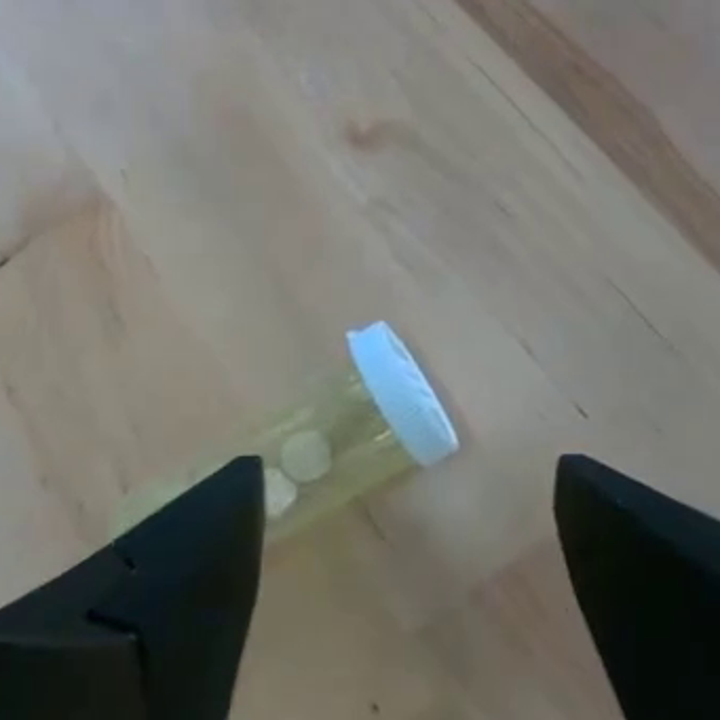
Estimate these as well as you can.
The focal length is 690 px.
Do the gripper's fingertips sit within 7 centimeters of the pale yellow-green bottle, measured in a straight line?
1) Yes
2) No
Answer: 1
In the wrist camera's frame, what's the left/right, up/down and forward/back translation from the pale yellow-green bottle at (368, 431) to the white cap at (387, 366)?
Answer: 0.3 centimeters right, 1.3 centimeters up, 1.3 centimeters back.
